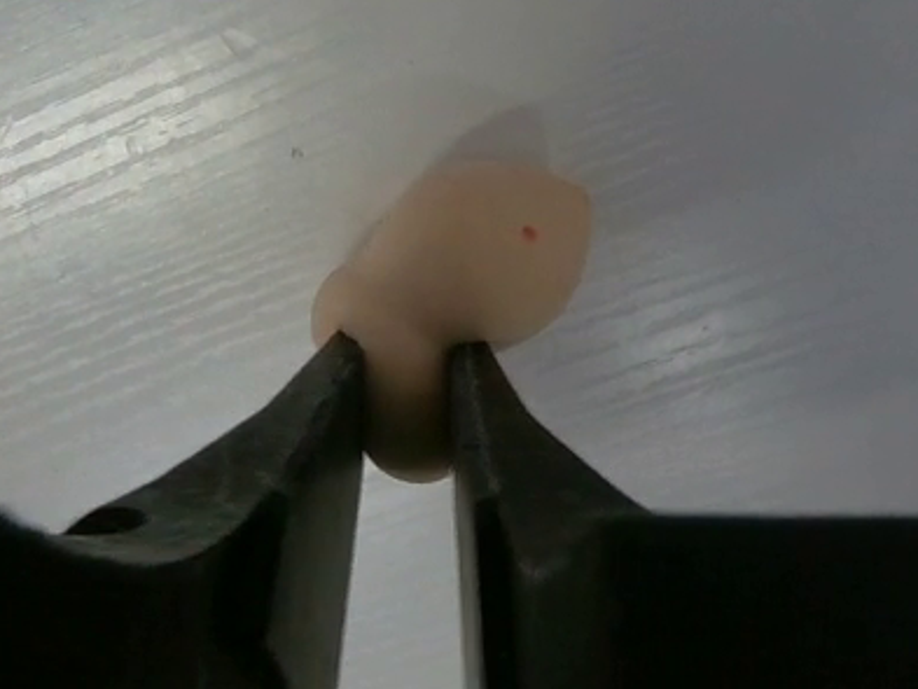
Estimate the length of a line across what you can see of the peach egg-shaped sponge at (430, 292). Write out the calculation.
Real span ≈ 2.8 cm
Edges: (364, 245), (505, 345)
Span in pixels = √((505 − 364)² + (345 − 245)²) = 173 px
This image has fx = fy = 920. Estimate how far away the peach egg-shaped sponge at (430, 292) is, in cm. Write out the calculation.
Depth = focal length × real span / span in pixels = 920 × 2.8 / 173 = 14.9 cm
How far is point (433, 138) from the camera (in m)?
0.156
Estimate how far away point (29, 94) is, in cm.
15.3
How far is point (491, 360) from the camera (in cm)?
12.9
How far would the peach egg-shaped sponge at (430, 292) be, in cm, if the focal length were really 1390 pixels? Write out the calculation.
Depth = focal length × real span / span in pixels = 1390 × 2.8 / 173 = 22.5 cm
